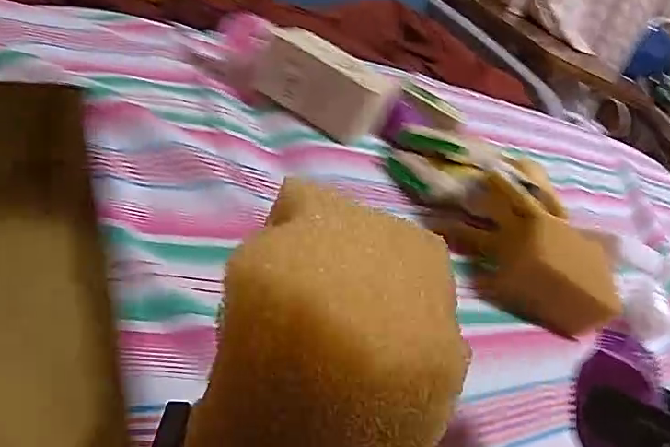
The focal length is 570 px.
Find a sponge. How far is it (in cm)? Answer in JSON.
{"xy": [340, 355], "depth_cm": 6.1}
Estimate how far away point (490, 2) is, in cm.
129.7
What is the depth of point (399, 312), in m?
0.065
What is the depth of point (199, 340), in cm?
23.9
